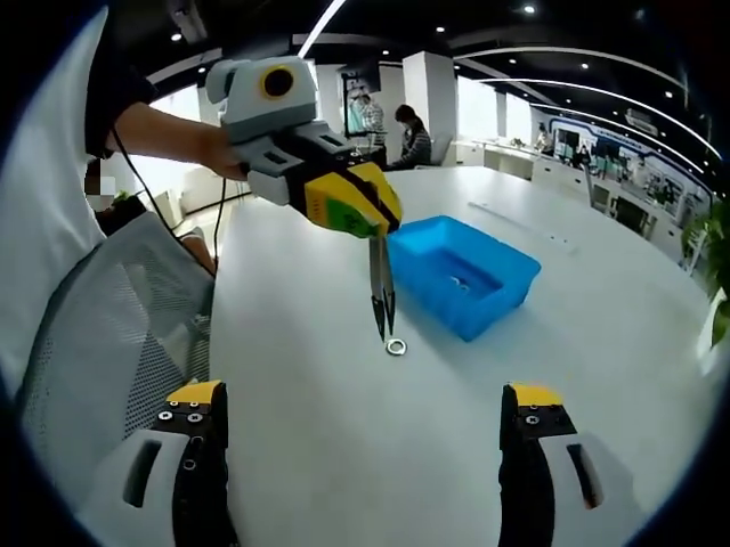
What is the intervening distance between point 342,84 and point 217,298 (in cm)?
208.2

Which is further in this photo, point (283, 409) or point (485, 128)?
point (485, 128)

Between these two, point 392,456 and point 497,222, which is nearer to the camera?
point 392,456

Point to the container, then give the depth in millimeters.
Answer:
[462, 274], 295 millimeters

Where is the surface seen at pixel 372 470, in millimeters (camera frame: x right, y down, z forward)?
(3, 125, 121)

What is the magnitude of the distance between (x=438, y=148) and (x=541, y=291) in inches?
93.15

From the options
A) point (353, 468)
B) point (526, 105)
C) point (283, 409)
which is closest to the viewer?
point (353, 468)

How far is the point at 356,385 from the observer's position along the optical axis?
180 millimetres

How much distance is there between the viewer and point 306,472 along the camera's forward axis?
0.119 meters

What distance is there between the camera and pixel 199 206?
3457mm

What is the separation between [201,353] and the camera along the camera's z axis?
0.225 m

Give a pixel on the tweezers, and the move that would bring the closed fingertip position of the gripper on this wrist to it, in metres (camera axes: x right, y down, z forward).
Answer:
(381, 285), offset (0.005, -0.058, 0.024)

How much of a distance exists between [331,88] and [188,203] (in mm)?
3220

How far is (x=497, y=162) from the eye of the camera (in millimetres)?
2573

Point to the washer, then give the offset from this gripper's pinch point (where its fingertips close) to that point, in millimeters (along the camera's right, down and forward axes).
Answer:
[396, 347], offset (22, 0, 86)

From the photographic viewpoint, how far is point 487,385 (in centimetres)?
16.7

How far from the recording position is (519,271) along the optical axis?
0.239m

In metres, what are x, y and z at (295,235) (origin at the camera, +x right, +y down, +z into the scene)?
(-0.132, -0.081, 0.430)

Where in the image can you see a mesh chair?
(126, 308)

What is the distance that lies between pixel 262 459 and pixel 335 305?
176 millimetres

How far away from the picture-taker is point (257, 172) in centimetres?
12.8
